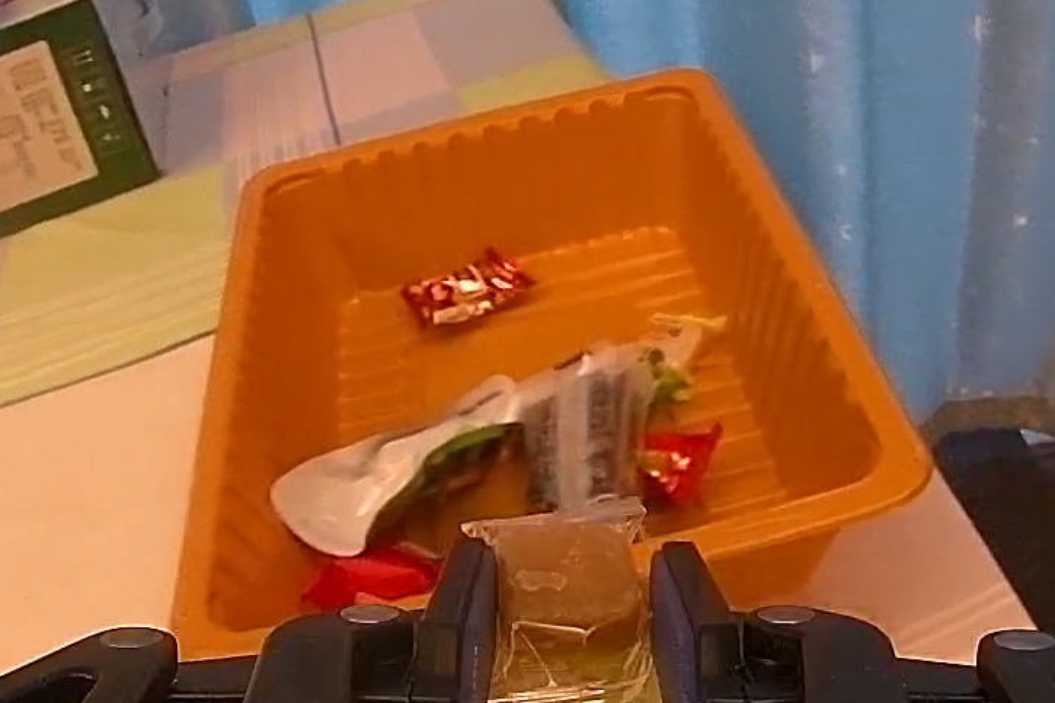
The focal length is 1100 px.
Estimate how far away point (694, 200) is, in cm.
47.6
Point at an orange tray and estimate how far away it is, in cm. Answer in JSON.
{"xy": [809, 306], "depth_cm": 34.8}
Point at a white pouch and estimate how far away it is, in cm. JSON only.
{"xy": [387, 481], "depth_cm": 35.5}
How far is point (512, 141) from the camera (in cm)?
49.0
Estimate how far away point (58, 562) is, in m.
0.41
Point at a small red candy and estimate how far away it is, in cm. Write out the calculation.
Pixel: (467, 287)
Endpoints: (415, 314), (521, 268)
Span in pixels = √((521 - 415)² + (314 - 268)²) = 116 px
Real span ≈ 5.2 cm
Distance = focal length × real span / span in pixels = 1100 × 5.2 / 116 = 49.3 cm
